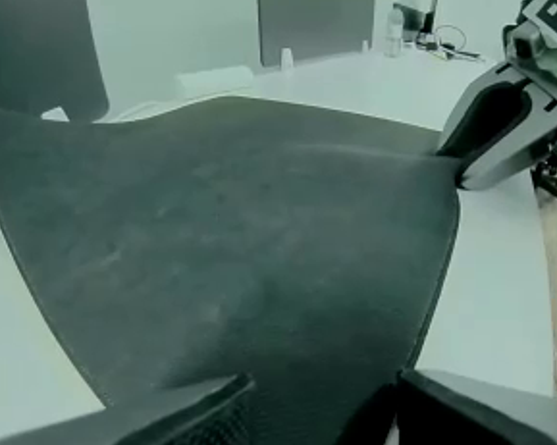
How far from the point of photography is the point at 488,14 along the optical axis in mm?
1695

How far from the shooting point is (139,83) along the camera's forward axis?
53.8cm

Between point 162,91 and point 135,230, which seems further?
point 162,91

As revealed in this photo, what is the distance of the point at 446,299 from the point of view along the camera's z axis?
0.126 m

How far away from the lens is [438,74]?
2.348 ft

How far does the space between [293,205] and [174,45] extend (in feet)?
2.017

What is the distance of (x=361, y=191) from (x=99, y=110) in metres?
0.456

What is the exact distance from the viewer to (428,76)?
0.675 m

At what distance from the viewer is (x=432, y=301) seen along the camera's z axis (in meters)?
0.123

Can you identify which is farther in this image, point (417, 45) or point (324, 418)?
point (417, 45)

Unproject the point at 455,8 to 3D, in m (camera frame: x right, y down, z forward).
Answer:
(1.388, -1.797, 1.821)

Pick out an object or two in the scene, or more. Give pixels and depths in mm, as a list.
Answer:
- mat [241,247]: 146 mm

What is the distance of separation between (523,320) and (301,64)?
0.881 metres

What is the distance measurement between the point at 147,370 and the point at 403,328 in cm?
10.9

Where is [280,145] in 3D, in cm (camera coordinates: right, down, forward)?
(0.1, -6.2, 23.1)

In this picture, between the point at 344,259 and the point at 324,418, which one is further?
the point at 344,259

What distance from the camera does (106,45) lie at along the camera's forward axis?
0.484 m

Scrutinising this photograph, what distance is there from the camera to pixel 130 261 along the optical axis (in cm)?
14.6
